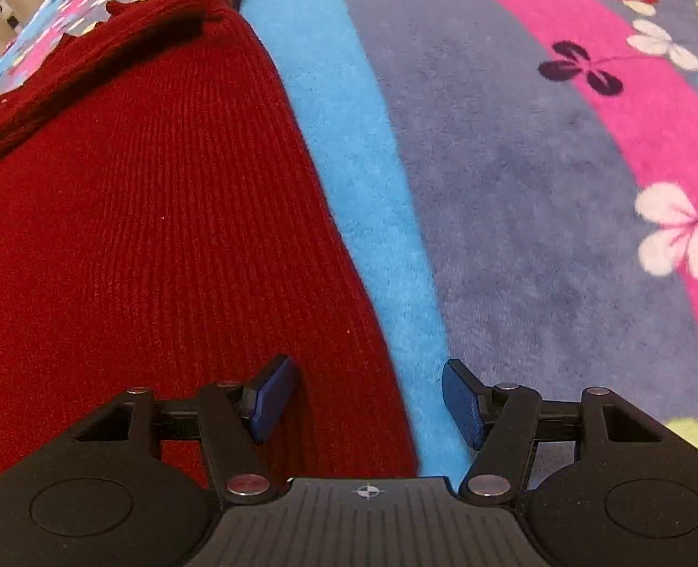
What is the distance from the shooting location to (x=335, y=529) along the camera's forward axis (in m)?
0.05

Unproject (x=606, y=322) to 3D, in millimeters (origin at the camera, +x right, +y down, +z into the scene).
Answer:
(112, 18, 153)

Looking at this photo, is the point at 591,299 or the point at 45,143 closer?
the point at 591,299

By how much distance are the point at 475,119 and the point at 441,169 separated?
42 mm

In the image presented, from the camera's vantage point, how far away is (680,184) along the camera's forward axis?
0.17m

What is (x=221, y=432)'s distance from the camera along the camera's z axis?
7.5cm

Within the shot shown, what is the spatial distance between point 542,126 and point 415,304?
0.420ft

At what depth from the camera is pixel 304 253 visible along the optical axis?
171 mm

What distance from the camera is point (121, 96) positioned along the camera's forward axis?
0.29m

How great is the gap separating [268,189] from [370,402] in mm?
121

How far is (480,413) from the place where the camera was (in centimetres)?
9.3

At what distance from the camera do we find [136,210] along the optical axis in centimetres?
21.9

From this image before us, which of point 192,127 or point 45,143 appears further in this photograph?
point 45,143

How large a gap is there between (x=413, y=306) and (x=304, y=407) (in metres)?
0.06

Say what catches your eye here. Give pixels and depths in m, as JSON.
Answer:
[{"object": "sweater", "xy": [127, 232], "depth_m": 0.212}]

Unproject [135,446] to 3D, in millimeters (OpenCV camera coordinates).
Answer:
(-41, 31, 66)

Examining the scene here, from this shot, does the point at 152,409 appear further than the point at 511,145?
No

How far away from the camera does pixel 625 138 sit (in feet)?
0.61
